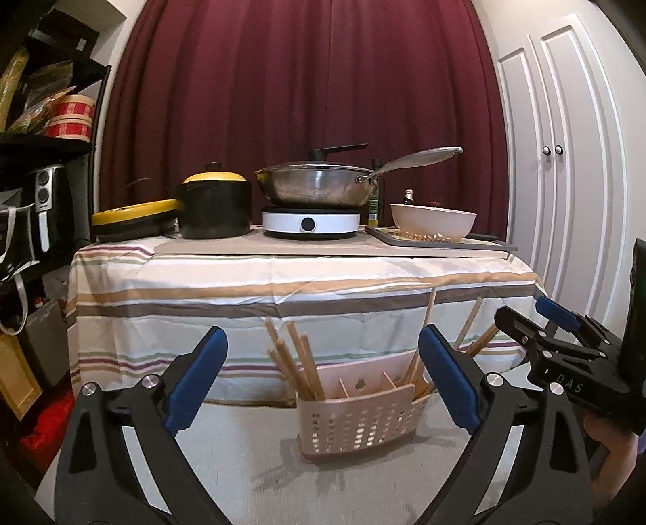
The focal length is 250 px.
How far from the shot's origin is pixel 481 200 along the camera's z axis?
81.3 cm

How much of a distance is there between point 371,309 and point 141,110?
114.6 cm

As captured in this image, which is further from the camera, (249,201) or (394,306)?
(249,201)

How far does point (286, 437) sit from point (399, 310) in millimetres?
305

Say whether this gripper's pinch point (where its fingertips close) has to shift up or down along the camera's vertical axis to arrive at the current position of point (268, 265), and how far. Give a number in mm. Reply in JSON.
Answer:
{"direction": "up", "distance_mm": 27}

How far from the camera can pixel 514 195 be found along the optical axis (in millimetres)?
862

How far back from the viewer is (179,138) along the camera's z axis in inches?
30.88

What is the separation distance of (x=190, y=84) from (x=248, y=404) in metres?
1.133

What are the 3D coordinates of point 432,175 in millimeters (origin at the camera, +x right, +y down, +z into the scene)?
(459, -357, 933)

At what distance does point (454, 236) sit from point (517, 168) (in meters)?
0.727

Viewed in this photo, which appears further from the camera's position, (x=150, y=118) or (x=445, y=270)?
(x=150, y=118)

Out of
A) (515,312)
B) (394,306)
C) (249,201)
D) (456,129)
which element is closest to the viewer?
(515,312)

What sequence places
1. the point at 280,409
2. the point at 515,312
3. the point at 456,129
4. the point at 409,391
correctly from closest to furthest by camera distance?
the point at 515,312, the point at 409,391, the point at 280,409, the point at 456,129

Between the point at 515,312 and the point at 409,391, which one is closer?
the point at 515,312

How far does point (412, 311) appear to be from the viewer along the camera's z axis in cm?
45.5

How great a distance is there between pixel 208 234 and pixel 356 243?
0.366 metres

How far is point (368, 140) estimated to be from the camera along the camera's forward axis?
0.885 metres

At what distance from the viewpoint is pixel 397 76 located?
81.4cm

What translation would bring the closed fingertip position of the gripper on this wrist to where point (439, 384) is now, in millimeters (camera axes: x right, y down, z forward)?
(52, 21, -38)

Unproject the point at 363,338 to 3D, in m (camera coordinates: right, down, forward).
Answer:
(0.078, 0.150, 0.462)

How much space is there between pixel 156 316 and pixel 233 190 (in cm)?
35.5

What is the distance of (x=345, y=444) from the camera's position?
0.268 metres

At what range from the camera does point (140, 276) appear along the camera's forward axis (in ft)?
1.372

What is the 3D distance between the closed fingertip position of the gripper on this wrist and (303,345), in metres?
0.081

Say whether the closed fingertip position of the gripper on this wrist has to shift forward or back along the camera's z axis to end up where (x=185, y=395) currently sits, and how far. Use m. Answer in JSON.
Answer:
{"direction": "back", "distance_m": 0.057}

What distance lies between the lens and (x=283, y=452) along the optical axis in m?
0.284

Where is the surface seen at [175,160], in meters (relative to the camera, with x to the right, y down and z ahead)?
(-0.588, -0.399, 0.809)
